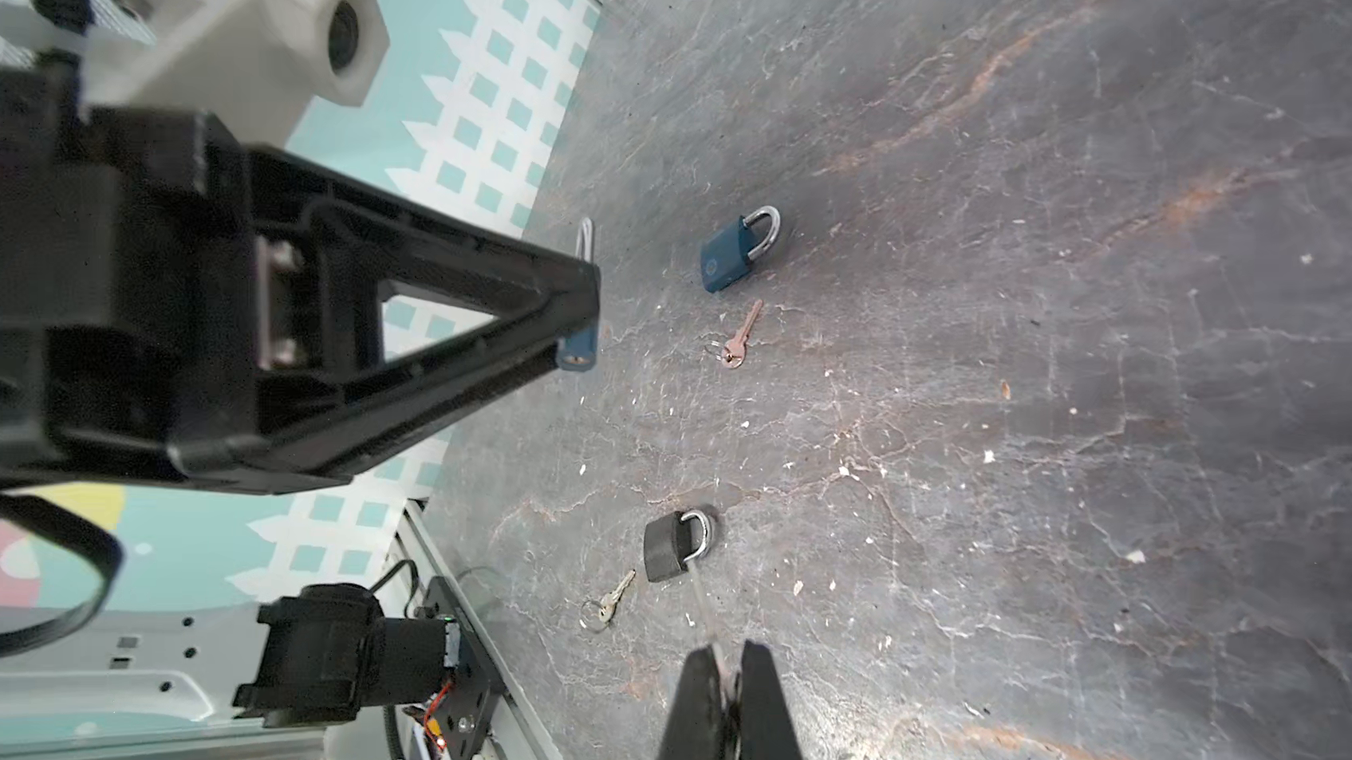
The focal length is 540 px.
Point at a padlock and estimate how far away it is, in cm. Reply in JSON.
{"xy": [672, 549], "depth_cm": 29.9}
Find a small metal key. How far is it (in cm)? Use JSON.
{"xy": [735, 347], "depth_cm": 32.6}
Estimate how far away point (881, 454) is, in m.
0.237
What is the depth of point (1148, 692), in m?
0.155
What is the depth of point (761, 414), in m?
0.297
